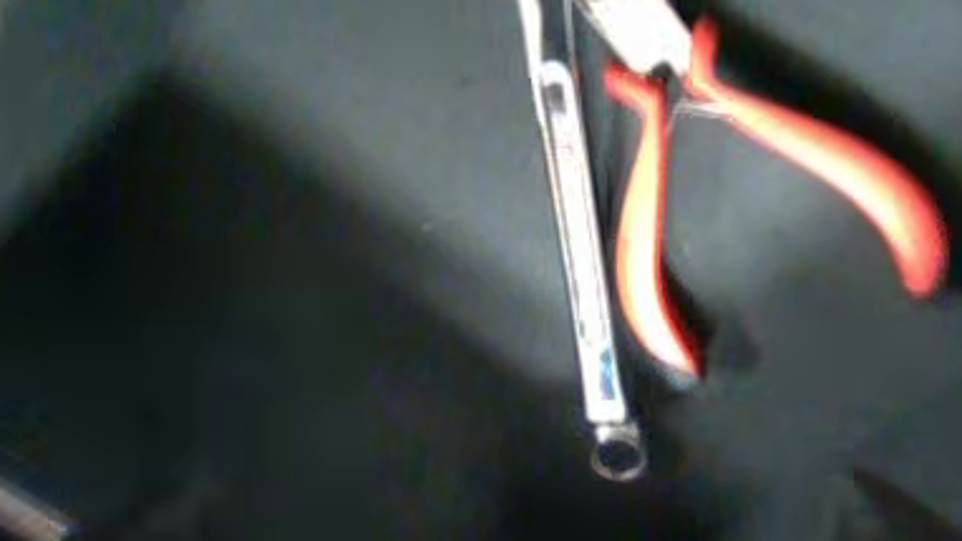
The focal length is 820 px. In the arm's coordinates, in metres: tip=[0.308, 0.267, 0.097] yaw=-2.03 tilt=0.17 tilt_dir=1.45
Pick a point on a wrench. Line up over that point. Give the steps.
Wrench: at (562, 157)
Going straight down, the gripper lands at: (599, 149)
Error right in the picture ~ -0.008 m
Error up in the picture ~ -0.002 m
Picture right, in the arm's axes = (cos(yaw), sin(yaw)) = (cos(-2.03), sin(-2.03)) = (-0.443, -0.896)
Picture up, in the arm's axes = (-sin(yaw), cos(yaw)) = (0.896, -0.443)
Move = error right * picture right + error up * picture up = -0.008 * (-0.443, -0.896) + (-0.002) * (0.896, -0.443) = (0.002, 0.008) m
Goal = tip + move = (0.308, 0.267) + (0.002, 0.008) = (0.310, 0.275) m
Length of the move = sqrt(0.002**2 + 0.008**2) = 0.008 m
Lined up before the move (within 0.02 m)? 0.008 < 0.02, so yes
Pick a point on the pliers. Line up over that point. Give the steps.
Pliers: at (784, 137)
Going straight down, the gripper lands at: (599, 149)
Error right in the picture ~ 0.038 m
Error up in the picture ~ 0.009 m
Picture right, in the arm's axes = (cos(yaw), sin(yaw)) = (cos(-2.03), sin(-2.03)) = (-0.443, -0.896)
Picture up, in the arm's axes = (-sin(yaw), cos(yaw)) = (0.896, -0.443)
Move = error right * picture right + error up * picture up = 0.038 * (-0.443, -0.896) + 0.009 * (0.896, -0.443) = (-0.009, -0.038) m
Goal = tip + move = (0.308, 0.267) + (-0.009, -0.038) = (0.299, 0.229) m
Length of the move = sqrt((-0.009)**2 + (-0.038)**2) = 0.039 m
Lined up before the move (within 0.02 m)? 0.039 >= 0.02, so no
